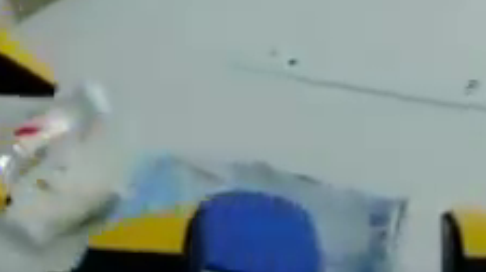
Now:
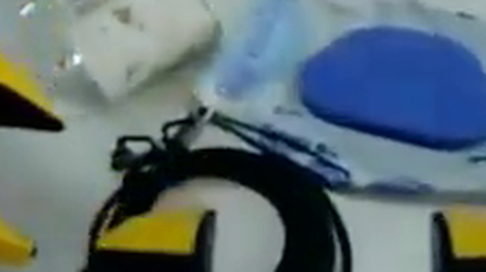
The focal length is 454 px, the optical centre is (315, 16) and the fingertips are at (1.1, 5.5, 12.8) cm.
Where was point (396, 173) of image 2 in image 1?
out of view
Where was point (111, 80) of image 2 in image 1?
[37, 230]
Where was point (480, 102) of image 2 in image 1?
[305, 250]
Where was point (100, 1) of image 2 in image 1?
[26, 167]
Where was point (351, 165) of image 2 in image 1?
out of view
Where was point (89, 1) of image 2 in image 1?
[18, 166]
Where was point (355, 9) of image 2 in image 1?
[218, 175]
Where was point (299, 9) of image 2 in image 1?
[174, 177]
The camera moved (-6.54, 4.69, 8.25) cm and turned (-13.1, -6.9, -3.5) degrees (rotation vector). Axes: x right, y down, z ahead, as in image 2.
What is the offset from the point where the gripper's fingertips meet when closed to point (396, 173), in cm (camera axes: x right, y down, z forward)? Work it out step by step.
In image 1: out of view, so can't triangulate
Depth ≈ 20.1 cm
Right of the camera ≈ 3.8 cm
Down from the camera ≈ 7.4 cm
Offset = (right, down, depth) − fingertips = (3.8, 7.4, 20.1) − (1.1, 5.5, 12.8) = (2.7, 1.9, 7.3) cm
Between the fingers? no
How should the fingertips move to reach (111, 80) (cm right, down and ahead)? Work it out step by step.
In image 1: (37, 230)
Lens distortion: too large to triangulate
Depth ≈ 23.6 cm
Right of the camera ≈ -11.5 cm
Down from the camera ≈ 3.6 cm
Offset = (right, down, depth) − fingertips = (-11.5, 3.6, 23.6) − (1.1, 5.5, 12.8) = (-12.6, -1.9, 10.8) cm
Between the fingers? no
